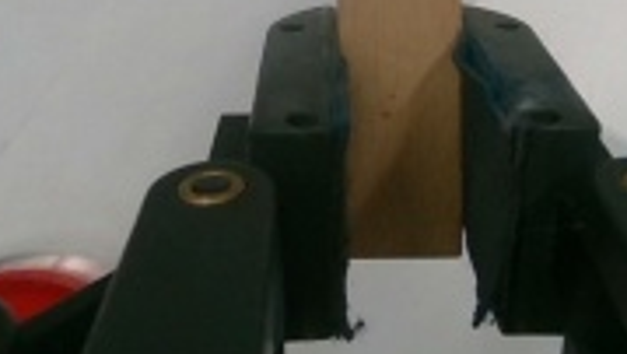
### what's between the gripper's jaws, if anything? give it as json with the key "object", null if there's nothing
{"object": "brown wooden block"}

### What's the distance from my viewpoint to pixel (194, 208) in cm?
7.5 centimeters

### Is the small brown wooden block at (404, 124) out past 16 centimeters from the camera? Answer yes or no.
no

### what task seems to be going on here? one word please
grasping

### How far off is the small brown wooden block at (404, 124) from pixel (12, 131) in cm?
14.5 centimeters

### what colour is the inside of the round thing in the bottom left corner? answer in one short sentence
it's red inside.

